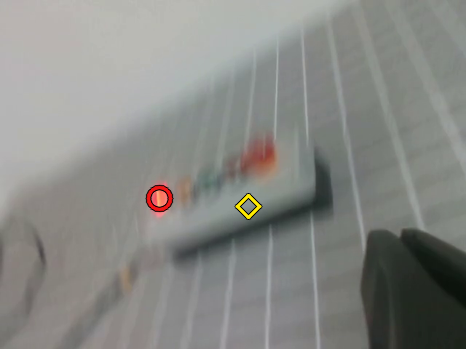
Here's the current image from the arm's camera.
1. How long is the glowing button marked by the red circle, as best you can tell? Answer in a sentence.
The object referred to as the glowing button marked by the red circle is roughly 4.1 cm long.
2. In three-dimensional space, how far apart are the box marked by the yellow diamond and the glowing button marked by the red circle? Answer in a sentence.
Measured in 3D, the distance from the box marked by the yellow diamond to the glowing button marked by the red circle is 11.0 cm.
